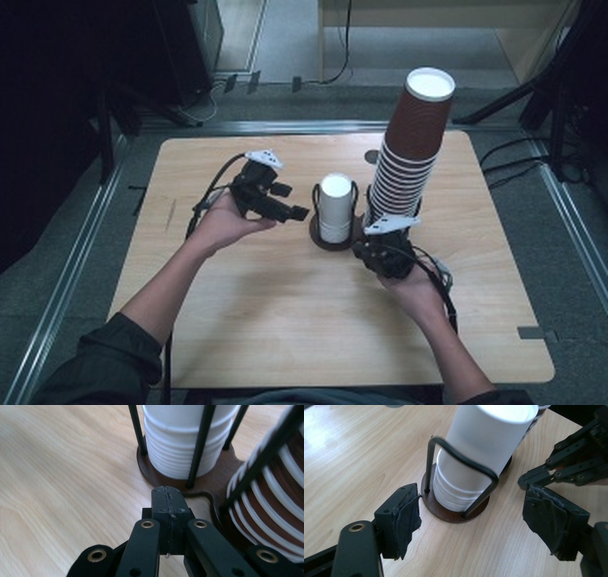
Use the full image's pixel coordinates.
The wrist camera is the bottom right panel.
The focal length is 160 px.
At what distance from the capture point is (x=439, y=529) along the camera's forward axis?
219mm

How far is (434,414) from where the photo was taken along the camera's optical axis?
32.0 centimetres

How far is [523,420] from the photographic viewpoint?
0.109 m

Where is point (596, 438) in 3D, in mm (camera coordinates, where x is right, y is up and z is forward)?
(160, 59, 176)

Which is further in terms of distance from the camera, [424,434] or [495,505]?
[424,434]

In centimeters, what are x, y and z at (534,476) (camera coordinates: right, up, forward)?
(10.4, 1.9, 20.6)

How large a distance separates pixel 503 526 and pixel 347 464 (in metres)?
0.258

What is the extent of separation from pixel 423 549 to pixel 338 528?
0.362 ft

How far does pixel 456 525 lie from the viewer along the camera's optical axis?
0.226 meters

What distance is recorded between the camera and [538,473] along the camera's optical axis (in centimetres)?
20.6

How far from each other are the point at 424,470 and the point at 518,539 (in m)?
0.183

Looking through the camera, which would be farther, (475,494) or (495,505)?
(495,505)

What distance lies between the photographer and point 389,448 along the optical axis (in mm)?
263

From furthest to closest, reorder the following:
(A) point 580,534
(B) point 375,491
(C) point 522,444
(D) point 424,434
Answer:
(C) point 522,444 → (D) point 424,434 → (B) point 375,491 → (A) point 580,534

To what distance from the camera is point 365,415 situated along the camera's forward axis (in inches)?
11.23

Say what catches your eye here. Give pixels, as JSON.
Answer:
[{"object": "wire holder", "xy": [462, 464]}]

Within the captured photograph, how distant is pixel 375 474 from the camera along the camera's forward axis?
237mm

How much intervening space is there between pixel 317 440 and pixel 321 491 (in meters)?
0.095
